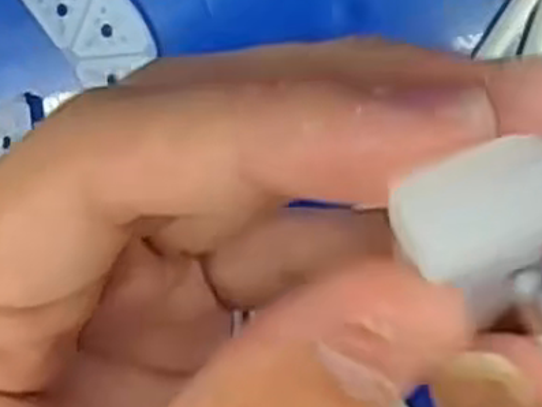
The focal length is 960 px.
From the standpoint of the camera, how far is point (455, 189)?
96mm

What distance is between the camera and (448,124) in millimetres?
99

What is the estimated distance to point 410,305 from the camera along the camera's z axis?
105mm

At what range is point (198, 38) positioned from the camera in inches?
8.71

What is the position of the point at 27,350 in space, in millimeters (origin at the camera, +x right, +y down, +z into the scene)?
(-33, 20, 130)

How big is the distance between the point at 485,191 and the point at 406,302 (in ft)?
0.052

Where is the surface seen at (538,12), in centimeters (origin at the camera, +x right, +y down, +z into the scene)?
(6.0, -4.3, 22.0)

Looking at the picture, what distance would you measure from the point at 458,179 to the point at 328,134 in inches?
0.57

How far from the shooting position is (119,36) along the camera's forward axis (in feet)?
0.722

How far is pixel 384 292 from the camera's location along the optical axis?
0.345ft

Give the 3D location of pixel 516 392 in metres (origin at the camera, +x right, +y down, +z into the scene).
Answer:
(0.028, 0.022, 0.117)

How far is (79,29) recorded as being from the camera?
0.715 ft

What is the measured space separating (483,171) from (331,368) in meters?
0.028

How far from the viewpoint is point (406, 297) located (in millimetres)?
105

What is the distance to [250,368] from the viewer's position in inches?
4.34
